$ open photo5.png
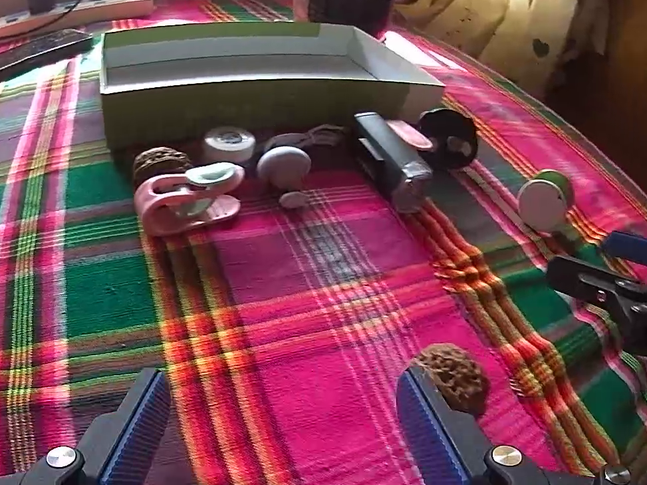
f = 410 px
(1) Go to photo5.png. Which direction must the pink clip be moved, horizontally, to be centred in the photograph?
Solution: Right
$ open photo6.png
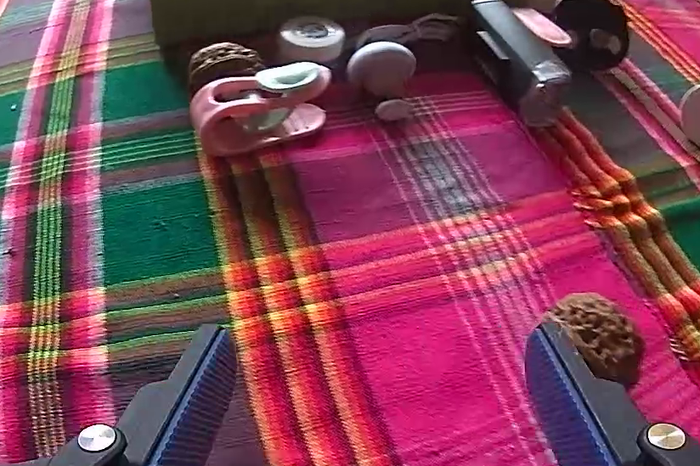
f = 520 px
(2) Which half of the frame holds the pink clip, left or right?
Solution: Left
